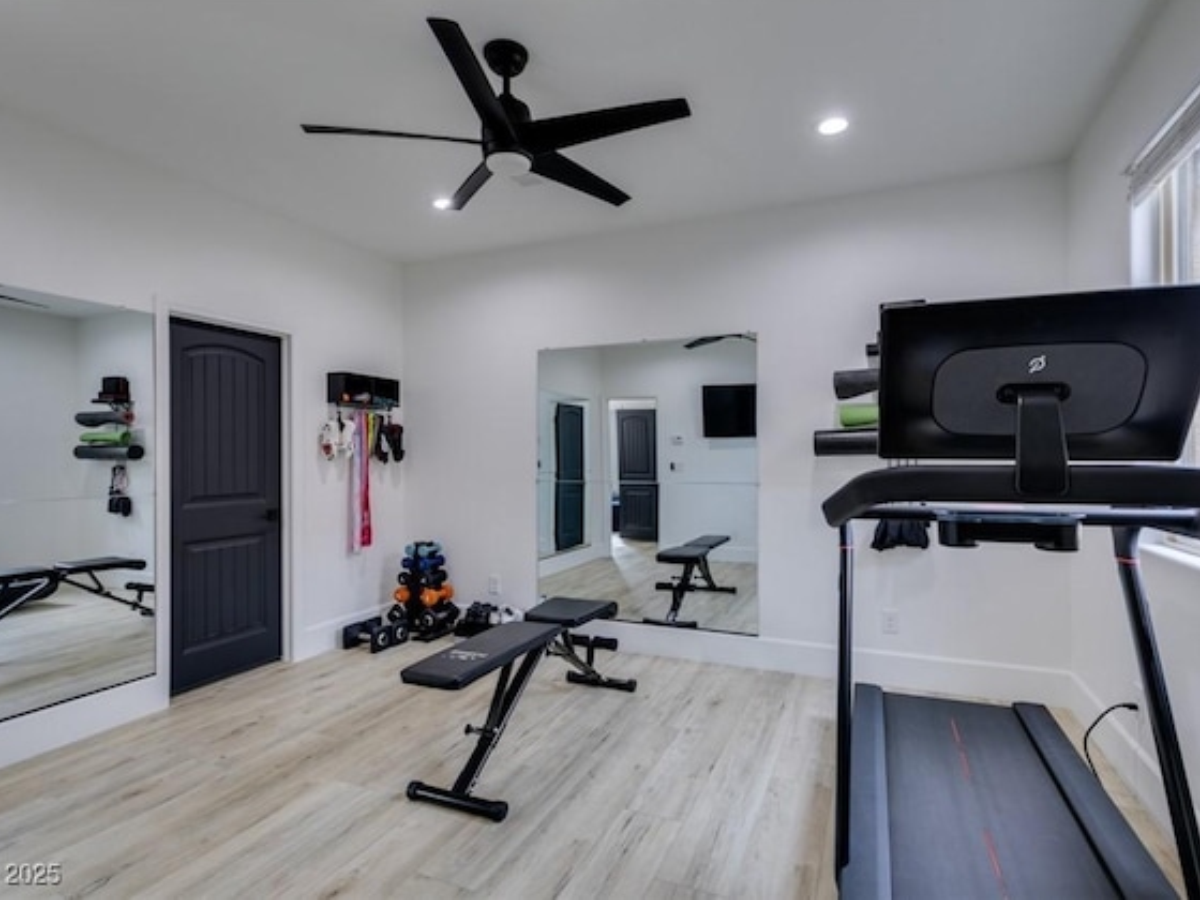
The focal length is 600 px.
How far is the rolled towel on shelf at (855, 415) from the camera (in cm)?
322.7
